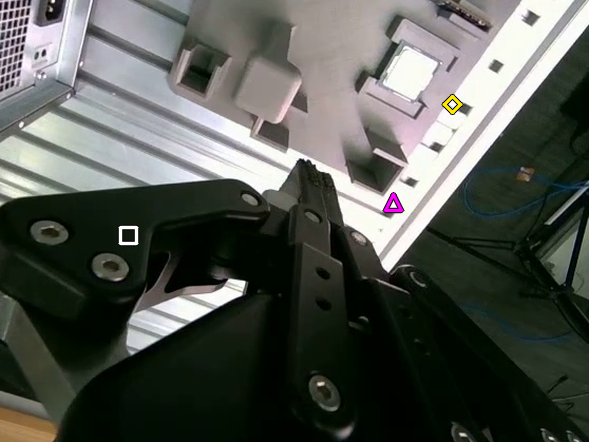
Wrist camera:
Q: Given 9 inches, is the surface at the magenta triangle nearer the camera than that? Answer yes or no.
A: No.
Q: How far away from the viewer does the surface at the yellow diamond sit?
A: 14.2 inches.
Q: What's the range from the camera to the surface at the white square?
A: 3.2 inches.
